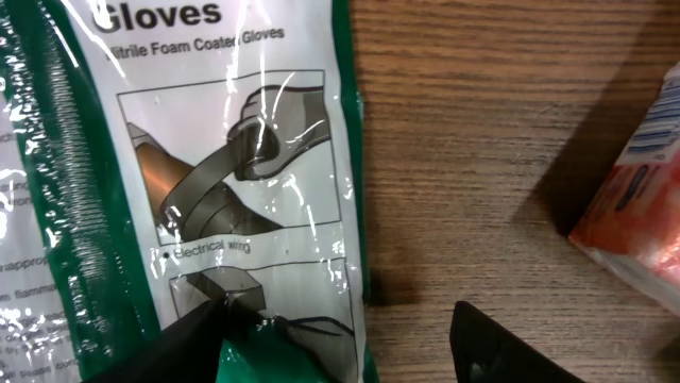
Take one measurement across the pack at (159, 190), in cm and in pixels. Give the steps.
Real size ≈ 9.0 cm
Edge pixels: (26, 190), (360, 190)
Size in pixels = 360 - 26 = 334 px
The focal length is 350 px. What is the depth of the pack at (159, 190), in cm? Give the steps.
Distance = focal length × real size / size in pixels = 350 × 9.0 / 334 = 9.4 cm
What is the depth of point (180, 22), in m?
0.087
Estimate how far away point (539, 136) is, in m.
0.103
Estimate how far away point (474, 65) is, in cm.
9.9
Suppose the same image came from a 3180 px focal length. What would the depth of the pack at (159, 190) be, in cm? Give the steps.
Distance = focal length × real size / size in pixels = 3180 × 9.0 / 334 = 85.7 cm
